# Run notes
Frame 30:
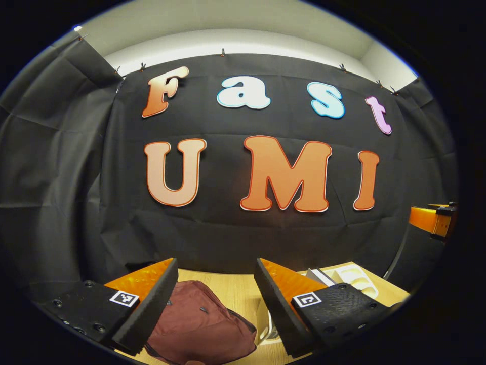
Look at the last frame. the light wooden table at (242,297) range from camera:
47.6cm
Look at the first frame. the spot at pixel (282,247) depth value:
59.0cm
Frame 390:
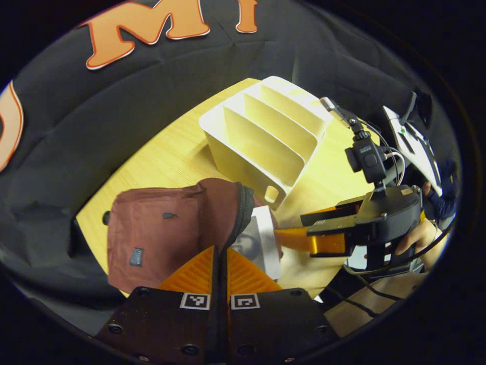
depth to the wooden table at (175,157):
46.6cm
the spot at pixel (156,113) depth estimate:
38.6cm
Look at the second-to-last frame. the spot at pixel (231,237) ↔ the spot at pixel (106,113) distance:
97.7cm
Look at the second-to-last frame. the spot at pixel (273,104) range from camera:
55.6cm
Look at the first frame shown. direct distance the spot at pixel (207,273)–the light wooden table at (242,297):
22.9cm
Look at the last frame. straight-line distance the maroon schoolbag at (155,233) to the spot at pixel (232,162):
24.8cm
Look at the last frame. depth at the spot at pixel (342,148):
48.9cm
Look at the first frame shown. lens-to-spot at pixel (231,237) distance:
58.9cm
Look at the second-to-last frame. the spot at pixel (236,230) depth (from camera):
58.4cm
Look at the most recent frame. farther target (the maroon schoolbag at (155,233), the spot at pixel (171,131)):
The spot at pixel (171,131)
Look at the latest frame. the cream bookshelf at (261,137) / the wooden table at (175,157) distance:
27.6cm
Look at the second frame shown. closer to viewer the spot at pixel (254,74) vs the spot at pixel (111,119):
The spot at pixel (111,119)
